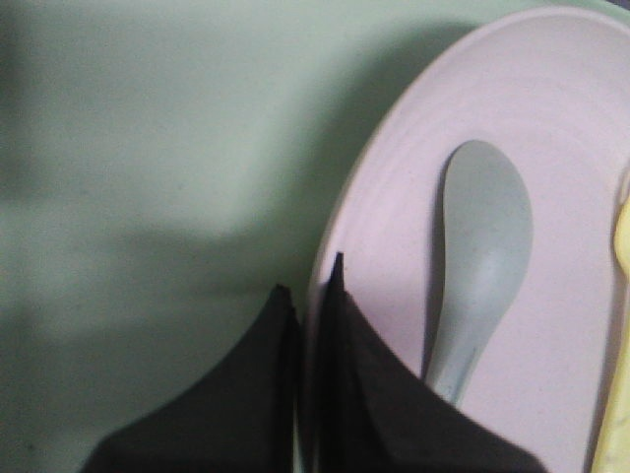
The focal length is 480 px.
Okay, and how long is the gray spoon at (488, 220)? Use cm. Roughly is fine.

8

